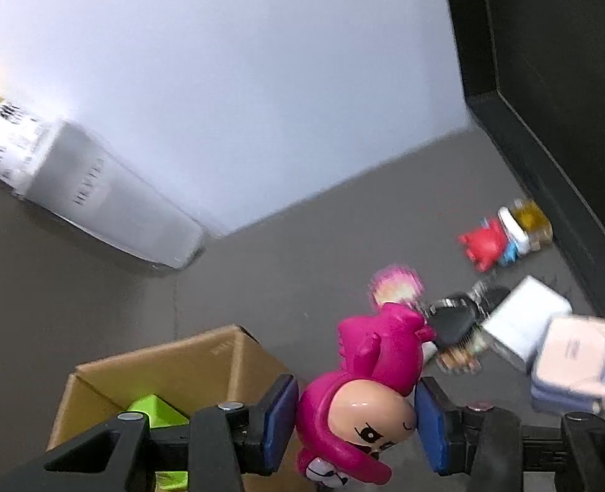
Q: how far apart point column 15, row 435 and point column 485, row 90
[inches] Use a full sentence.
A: The distance from point column 15, row 435 to point column 485, row 90 is 19.0 inches.
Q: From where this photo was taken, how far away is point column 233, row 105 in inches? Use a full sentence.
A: The distance from the camera to point column 233, row 105 comes out to 15.2 inches.
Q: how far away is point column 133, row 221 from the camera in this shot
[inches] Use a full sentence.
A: The depth of point column 133, row 221 is 16.3 inches.
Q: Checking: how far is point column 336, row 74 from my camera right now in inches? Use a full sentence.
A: In this image, the depth of point column 336, row 74 is roughly 14.5 inches.
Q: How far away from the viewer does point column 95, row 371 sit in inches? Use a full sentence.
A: The range from the camera to point column 95, row 371 is 11.3 inches.
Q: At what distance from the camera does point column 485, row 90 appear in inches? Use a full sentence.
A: The distance between the lens and point column 485, row 90 is 14.7 inches.
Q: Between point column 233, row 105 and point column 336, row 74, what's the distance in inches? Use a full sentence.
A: Measured point to point, point column 233, row 105 and point column 336, row 74 are 3.6 inches apart.
